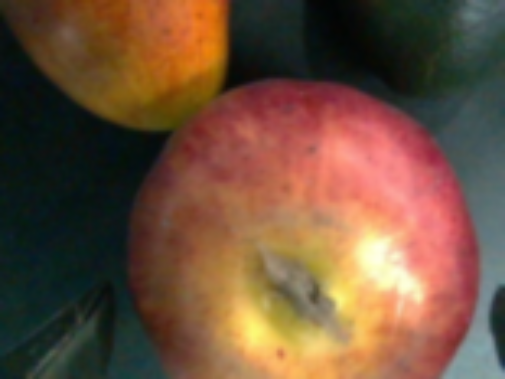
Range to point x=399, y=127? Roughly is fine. 8 cm
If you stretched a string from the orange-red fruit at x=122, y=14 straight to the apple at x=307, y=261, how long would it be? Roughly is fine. 7 cm
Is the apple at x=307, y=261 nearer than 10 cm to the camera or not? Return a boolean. true
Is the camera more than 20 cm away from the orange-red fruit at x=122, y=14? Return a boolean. false
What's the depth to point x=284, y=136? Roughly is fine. 8 cm
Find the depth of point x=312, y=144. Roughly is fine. 8 cm
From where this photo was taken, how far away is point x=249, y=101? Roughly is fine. 9 cm
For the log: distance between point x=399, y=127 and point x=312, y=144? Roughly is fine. 2 cm
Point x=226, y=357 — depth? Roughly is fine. 8 cm
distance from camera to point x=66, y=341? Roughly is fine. 8 cm
